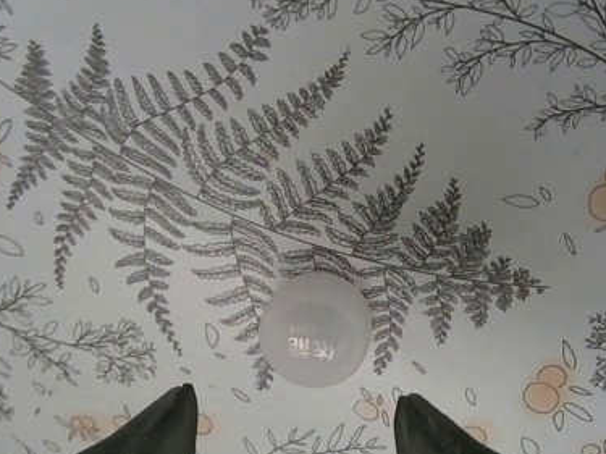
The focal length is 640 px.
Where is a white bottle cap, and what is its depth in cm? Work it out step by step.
Pixel: (315, 333)
Endpoints: (259, 331), (370, 331)
Span in the image = 370 - 259 = 111 px
True span ~ 3.4 cm
Distance = focal length * true span / span in the image = 640 * 3.4 / 111 = 19.6 cm
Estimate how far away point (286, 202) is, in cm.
18.0
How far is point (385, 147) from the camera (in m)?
0.170
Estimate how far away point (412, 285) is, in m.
0.183
